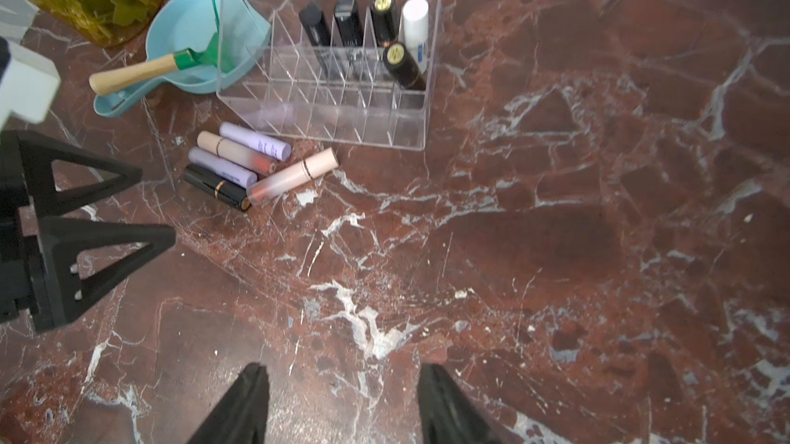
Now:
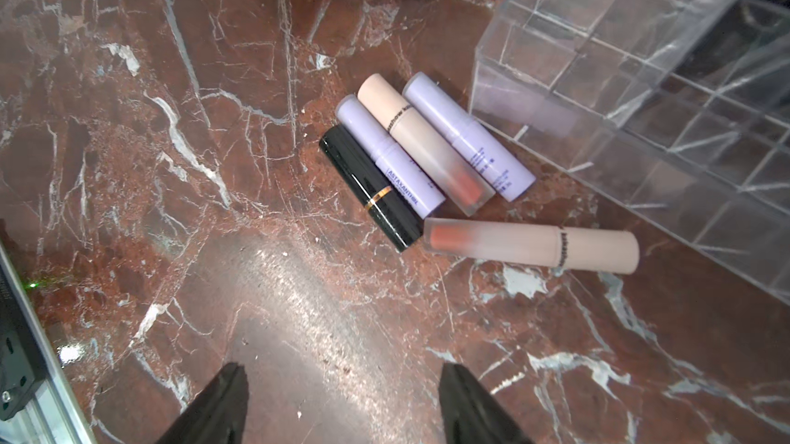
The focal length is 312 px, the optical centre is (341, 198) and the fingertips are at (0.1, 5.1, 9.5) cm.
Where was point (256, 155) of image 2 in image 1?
[152, 206]
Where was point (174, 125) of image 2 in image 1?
[93, 215]
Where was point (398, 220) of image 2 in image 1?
[234, 196]
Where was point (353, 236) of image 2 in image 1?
[219, 221]
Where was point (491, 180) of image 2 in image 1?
[270, 154]
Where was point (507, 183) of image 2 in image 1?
[275, 151]
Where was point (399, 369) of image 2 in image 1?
[264, 280]
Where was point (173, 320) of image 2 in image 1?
[114, 347]
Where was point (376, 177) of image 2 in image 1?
[215, 180]
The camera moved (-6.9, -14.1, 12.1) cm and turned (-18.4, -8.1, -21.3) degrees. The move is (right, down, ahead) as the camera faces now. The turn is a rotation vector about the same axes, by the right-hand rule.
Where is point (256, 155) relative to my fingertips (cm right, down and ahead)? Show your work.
Same point in image 1: (152, 206)
Lens distortion: small
Corrected for the turn = (152, 206) rotated by (18.4, 8.1, 21.3) degrees = (224, 45)
Disparity in y = 45 - 155 = -110 px
Pixels from centre = 45 - 198 = -153 px
Depth = (focal length × move down - pixels from centre × move ahead) / disparity = (312 × (-14.1) - (-153) × 12.1) / (-110) = (-4399.2 - (-1851.3)) / (-110) = -2547.9 / (-110) = 23.2 cm
Right of the camera ≈ -6.3 cm
Down from the camera ≈ -3.0 cm
Offset = (right, down, depth) - fingertips = (-6.3, -3.0, 23.2) - (0.1, 5.1, 9.5) = (-6.4, -8.1, 13.7) cm
Would the fingertips close on that exact spot? no
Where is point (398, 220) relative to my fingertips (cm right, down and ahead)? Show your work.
Same point in image 1: (234, 196)
Lens distortion: small
Corrected for the turn = (234, 196) rotated by (18.4, 8.1, 21.3) degrees = (302, 63)
Disparity in y = 63 - 220 = -157 px
Pixels from centre = 63 - 198 = -135 px
Depth = (focal length × move down - pixels from centre × move ahead) / disparity = (312 × (-14.1) - (-135) × 12.1) / (-157) = (-4399.2 - (-1633.5)) / (-157) = -2765.7 / (-157) = 17.6 cm
Right of the camera = (x - centre x) × depth / focal length = (398 - 341) × 17.6 / 312 = 3.2 cm
Down from the camera = (y - centre y) × depth / focal length = (220 - 198) × 17.6 / 312 = 1.2 cm
Offset = (right, down, depth) - fingertips = (3.2, 1.2, 17.6) - (0.1, 5.1, 9.5) = (3.1, -3.9, 8.1) cm
Would the fingertips close on that exact spot? no
